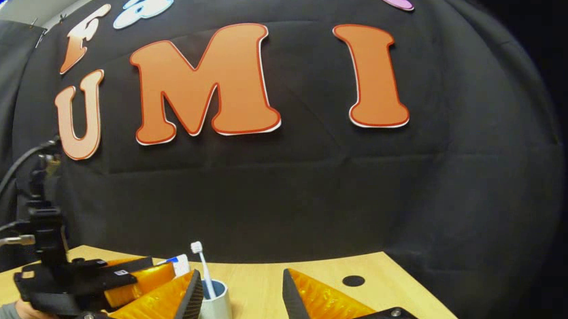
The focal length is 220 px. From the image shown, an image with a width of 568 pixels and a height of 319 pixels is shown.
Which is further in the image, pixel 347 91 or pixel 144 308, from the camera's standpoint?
pixel 347 91

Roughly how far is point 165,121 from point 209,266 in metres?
0.48

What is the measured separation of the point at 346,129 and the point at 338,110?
0.05m

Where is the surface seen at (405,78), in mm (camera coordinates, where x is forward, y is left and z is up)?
(461, -321, 236)

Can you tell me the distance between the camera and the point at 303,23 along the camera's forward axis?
1.471 ft

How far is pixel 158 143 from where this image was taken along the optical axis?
498 mm

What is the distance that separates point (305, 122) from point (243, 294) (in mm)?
470

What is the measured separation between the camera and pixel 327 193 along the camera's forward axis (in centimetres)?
51.6

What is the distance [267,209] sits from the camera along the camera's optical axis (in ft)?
1.73

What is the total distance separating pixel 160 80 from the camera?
0.47 m

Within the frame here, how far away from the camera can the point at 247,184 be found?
51.7 centimetres

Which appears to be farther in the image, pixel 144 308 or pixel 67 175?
pixel 67 175

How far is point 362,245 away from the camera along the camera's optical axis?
541 mm

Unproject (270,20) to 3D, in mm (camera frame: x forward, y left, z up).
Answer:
(448, 9, 403)

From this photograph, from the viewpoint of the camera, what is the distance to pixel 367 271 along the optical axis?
1.524 ft

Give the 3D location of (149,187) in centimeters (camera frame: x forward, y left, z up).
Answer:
(52.6, 37.7, -8.5)

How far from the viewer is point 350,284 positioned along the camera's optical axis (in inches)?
16.44

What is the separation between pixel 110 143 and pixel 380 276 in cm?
87.1

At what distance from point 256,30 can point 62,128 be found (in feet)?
2.66

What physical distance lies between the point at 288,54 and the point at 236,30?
14.8 centimetres

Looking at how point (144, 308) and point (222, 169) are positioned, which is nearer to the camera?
point (144, 308)
